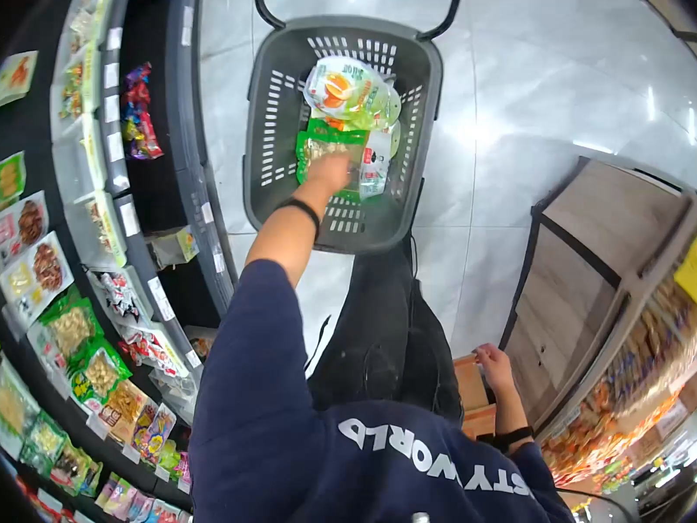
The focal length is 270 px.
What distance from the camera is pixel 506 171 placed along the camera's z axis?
89.2cm

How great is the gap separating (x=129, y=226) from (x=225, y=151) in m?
0.543

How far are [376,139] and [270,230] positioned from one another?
1.704 ft

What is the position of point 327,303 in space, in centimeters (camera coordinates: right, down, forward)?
(-10.6, 21.1, 132.9)

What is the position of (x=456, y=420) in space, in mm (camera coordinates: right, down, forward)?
(220, 333, 453)

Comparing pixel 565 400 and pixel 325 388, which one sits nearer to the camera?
pixel 325 388

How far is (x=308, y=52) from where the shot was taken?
20.05 inches

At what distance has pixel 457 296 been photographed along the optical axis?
48.03 inches

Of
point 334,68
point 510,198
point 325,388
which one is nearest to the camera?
point 325,388

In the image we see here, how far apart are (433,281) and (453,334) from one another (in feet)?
1.297

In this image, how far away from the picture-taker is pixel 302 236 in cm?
33.6

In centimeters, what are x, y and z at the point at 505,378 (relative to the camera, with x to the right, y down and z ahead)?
(27.9, 21.0, 38.6)

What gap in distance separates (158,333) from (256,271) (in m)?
0.804

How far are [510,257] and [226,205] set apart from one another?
1.325 metres

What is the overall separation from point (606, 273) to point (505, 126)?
0.653 m

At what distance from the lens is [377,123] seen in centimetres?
67.3

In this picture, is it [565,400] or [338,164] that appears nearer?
[338,164]

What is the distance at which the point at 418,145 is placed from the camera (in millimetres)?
485

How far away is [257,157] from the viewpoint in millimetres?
552

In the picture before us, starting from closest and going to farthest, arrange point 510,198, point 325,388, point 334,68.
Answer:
point 325,388
point 334,68
point 510,198

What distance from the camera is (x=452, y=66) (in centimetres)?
72.2

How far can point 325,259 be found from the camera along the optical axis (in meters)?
1.188

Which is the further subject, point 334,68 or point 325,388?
point 334,68
